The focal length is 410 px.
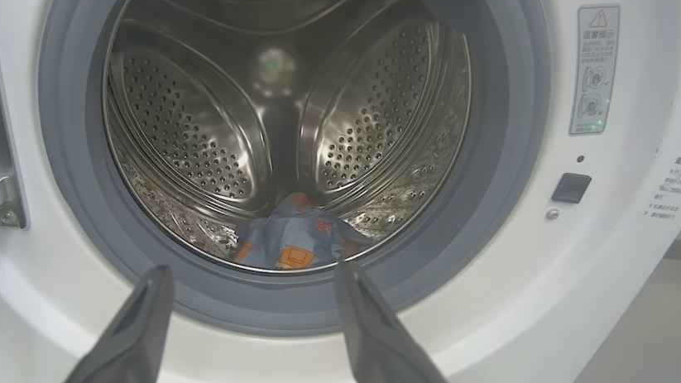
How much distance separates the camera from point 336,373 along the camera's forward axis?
1.242 ft

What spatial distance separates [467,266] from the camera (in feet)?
1.125

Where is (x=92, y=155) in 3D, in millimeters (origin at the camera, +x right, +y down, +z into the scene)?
(-160, -24, 241)

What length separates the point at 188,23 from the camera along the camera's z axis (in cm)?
48.2

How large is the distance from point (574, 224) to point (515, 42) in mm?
154

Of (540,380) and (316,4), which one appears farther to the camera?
(316,4)

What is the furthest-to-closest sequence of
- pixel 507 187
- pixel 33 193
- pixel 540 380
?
1. pixel 540 380
2. pixel 507 187
3. pixel 33 193

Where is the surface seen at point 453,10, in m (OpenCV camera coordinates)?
(0.069, -0.112, 0.269)

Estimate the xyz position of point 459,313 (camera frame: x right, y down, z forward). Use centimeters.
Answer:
(9.8, 10.3, 36.4)

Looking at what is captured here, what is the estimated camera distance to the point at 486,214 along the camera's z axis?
0.317 meters

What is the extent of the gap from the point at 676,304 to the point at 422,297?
1094mm

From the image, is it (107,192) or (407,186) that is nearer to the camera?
(107,192)

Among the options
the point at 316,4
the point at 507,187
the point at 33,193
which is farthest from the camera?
the point at 316,4

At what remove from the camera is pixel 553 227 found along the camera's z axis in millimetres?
335

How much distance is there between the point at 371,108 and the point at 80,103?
44.2 cm

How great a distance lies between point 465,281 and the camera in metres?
0.350

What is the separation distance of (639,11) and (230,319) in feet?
1.117

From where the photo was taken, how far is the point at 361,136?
0.627 meters

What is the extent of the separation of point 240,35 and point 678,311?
1204mm

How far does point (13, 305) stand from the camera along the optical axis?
0.854ft

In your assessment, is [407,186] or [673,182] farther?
[407,186]

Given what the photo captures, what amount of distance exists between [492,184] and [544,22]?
10.6cm

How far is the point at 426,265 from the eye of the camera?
33.6 cm
